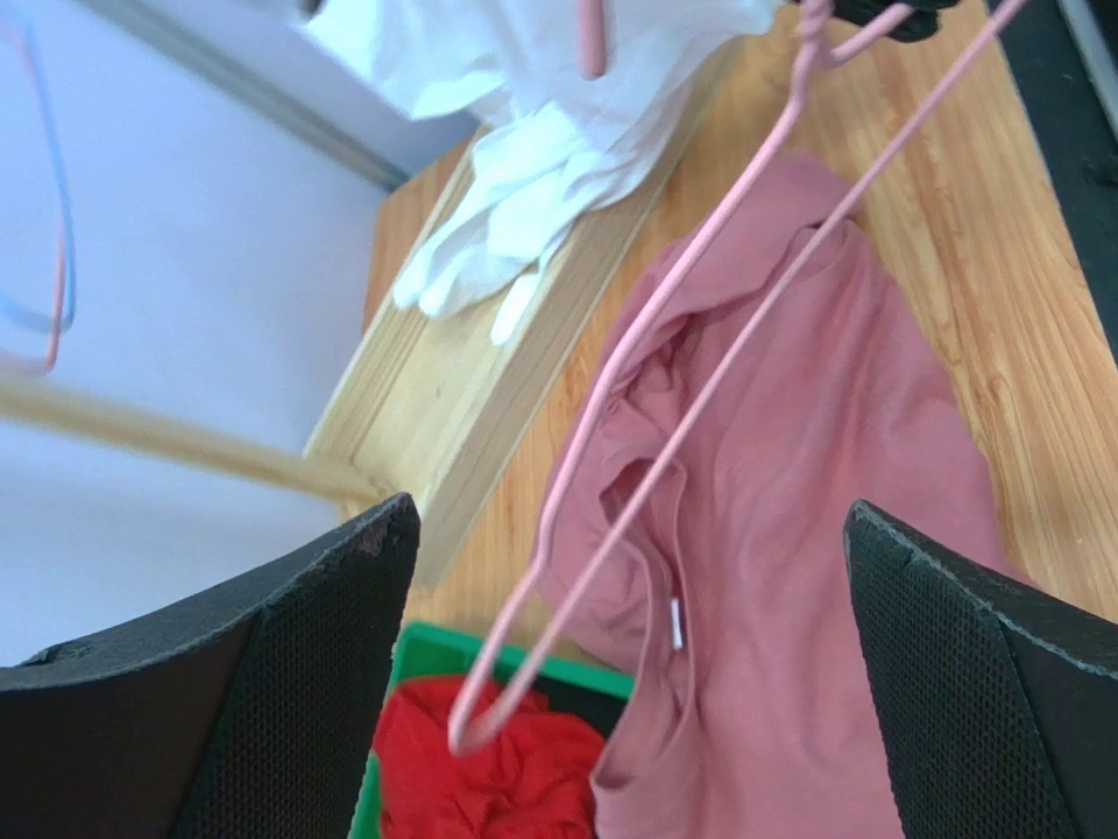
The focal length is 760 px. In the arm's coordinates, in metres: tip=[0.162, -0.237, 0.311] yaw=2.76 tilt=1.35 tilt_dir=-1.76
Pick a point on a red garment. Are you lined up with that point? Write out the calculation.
Red garment: pixel (502, 794)
Spot straight below the gripper: (1041, 658)
Offset right in the image ≈ -0.309 m
Offset up in the image ≈ -0.069 m
Image right, in the arm's axes = (cos(yaw), sin(yaw)) = (cos(2.76), sin(2.76)) = (-0.928, 0.372)
Image up, in the arm's axes = (-sin(yaw), cos(yaw)) = (-0.372, -0.928)
Move = offset right × image right + offset up × image up = -0.309 × (-0.928, 0.372) + (-0.069) × (-0.372, -0.928) = (0.312, -0.051) m
New position = tip + move = (0.162, -0.237) + (0.312, -0.051) = (0.474, -0.288) m
Distance to move = √(0.312² + (-0.051)²) = 0.316 m
Lined up (within 0.02 m)? 0.316 ≥ 0.02, so no
